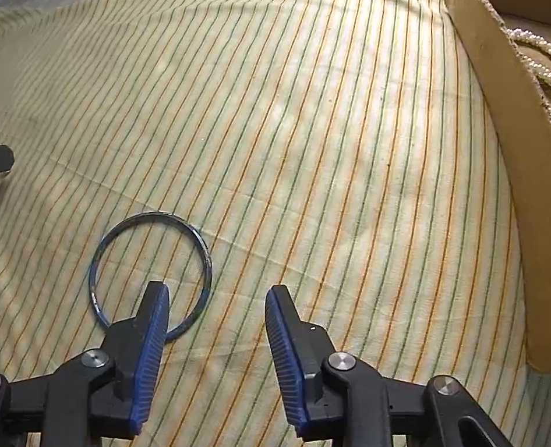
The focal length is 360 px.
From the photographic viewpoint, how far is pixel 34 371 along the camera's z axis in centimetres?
16.1

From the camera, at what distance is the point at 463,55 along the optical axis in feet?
0.665

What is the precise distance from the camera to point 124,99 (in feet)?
0.725

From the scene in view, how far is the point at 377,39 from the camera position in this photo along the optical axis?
0.213m

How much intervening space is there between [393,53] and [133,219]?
193 millimetres

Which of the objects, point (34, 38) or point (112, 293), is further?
point (34, 38)

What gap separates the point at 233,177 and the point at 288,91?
0.066 metres

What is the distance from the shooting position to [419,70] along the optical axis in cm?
20.2

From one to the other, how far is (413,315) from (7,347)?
0.748 feet

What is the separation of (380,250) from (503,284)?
7.0cm

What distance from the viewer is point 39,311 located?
0.174m

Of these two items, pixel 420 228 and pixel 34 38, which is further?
pixel 34 38

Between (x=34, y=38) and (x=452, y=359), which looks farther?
(x=34, y=38)

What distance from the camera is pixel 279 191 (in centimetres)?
18.4

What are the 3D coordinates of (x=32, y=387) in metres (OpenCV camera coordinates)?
(-0.054, 0.040, 0.063)

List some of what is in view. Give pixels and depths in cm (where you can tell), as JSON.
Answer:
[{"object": "open brown cardboard box", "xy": [500, 96], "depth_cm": 16.0}, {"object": "thin dark blue bangle", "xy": [148, 276]}]

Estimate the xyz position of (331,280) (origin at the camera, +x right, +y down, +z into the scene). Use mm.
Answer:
(26, 27, 165)

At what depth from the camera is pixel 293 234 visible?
0.174m
